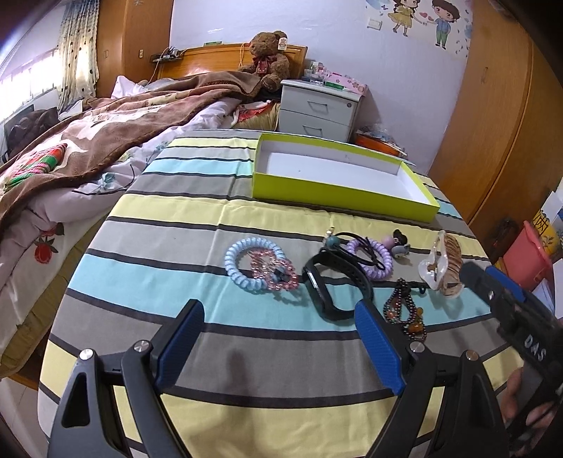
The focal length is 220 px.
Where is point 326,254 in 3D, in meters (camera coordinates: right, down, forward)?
(0.042, 0.010, 0.188)

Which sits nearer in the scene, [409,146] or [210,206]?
[210,206]

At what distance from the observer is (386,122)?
45.59 inches

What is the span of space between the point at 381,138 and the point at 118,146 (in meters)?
1.38

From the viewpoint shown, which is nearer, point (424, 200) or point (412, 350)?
point (412, 350)

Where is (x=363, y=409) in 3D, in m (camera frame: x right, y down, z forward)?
(0.059, 0.116, 0.109)

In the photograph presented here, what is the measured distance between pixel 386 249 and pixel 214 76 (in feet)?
4.08

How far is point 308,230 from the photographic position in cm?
22.7

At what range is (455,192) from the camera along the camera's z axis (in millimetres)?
757

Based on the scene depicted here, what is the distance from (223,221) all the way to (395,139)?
1479 mm

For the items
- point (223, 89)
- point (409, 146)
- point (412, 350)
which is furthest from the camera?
point (409, 146)

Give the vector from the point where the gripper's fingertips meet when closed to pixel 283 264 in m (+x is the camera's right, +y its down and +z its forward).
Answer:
(0.004, -0.016, 0.050)

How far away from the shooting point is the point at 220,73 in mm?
898

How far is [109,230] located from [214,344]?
0.18m

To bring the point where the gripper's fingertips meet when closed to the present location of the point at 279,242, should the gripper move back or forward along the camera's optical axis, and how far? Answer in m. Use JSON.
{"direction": "forward", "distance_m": 0.080}

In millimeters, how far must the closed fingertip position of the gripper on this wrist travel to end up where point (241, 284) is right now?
48

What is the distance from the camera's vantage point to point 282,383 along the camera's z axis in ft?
0.40

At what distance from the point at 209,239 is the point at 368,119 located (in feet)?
4.78

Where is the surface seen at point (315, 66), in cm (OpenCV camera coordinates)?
(23.7, -113.5, 104.1)

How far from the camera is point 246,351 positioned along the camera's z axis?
0.442ft

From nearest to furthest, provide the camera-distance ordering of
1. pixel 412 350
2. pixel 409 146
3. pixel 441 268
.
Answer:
1. pixel 412 350
2. pixel 441 268
3. pixel 409 146

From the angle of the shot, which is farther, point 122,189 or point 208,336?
point 122,189

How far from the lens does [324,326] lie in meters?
0.15

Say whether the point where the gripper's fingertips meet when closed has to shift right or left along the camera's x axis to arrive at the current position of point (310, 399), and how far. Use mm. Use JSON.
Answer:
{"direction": "right", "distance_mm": 22}

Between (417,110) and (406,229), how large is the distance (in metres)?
1.36

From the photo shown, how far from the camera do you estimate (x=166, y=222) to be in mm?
208

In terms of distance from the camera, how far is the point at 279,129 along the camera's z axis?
1.06 meters
